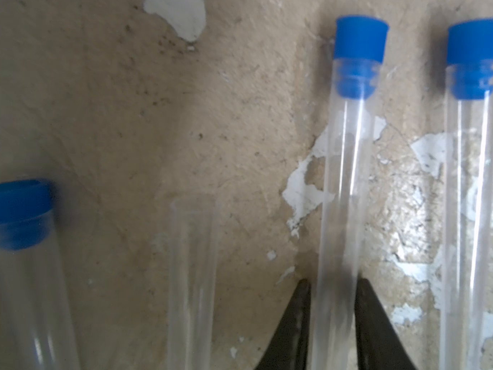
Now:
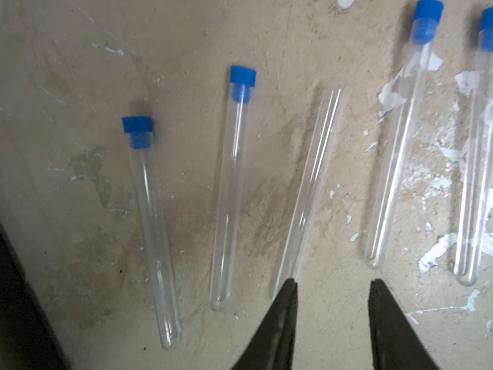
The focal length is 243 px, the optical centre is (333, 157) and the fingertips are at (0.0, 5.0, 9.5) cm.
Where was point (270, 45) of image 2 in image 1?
[65, 125]
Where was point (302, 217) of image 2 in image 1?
out of view
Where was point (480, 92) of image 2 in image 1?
[457, 169]
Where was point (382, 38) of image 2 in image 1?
[272, 91]
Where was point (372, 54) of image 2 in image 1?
[258, 122]
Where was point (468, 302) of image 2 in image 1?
out of view
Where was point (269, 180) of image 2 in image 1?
[127, 345]
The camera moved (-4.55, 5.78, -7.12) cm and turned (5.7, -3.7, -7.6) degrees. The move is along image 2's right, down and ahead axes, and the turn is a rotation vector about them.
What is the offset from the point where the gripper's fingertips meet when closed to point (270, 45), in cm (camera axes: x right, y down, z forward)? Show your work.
Match in image 1: (65, 125)
Lens distortion: small
Corrected for the turn = (65, 125) rotated by (-5.7, 3.7, 7.6) degrees = (105, 119)
Shift in x = 105 - 270 = -165 px
Pixels from centre = 105 - 333 = -228 px
Depth = (focal length * move right - pixels from centre * move ahead) / shift = (243 * (-4.55) - (-228) * (-7.12)) / (-165) = (-1105.65 - 1623.36) / (-165) = -2729.01 / (-165) = 16.5 cm
Right of the camera ≈ -4.3 cm
Down from the camera ≈ -7.2 cm
From the fingertips = (right, down, depth) - fingertips = (-4.3, -7.2, 16.5) - (0.0, 5.0, 9.5) = (-4.3, -12.2, 7.0) cm
Between the fingers? no
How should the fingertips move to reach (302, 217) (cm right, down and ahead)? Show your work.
Match in image 1: out of view, so can't triangulate
Estimated depth ≈ 17.1 cm
Right of the camera ≈ -2.2 cm
Down from the camera ≈ 4.0 cm
From the fingertips = (right, down, depth) - fingertips = (-2.2, 4.0, 17.1) - (0.0, 5.0, 9.5) = (-2.2, -1.0, 7.6) cm
Between the fingers? no
